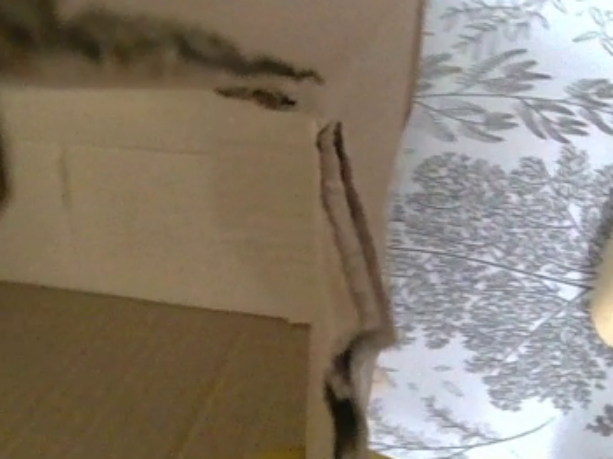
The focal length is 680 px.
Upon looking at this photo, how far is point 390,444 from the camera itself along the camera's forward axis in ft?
0.952

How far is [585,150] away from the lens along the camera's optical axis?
26.4 cm

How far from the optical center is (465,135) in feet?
0.887

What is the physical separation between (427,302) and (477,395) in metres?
0.044

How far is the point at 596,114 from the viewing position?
262mm

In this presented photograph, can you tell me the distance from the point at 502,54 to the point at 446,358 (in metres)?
0.124

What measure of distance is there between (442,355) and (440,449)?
4.1 centimetres

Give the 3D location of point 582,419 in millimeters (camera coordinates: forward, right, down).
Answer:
(277, 112, 77)

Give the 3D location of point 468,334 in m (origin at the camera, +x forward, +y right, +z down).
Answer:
(0.280, 0.066, 0.043)

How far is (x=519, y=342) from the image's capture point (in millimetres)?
277

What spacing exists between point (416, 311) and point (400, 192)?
0.162 feet

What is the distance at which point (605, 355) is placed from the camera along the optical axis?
0.895ft

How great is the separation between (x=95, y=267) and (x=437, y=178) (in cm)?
14.0

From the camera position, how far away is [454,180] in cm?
27.3

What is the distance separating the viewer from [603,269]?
0.850 ft

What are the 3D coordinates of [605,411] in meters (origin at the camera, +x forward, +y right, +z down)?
(0.275, 0.121, 0.073)

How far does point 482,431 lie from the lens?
0.284 metres
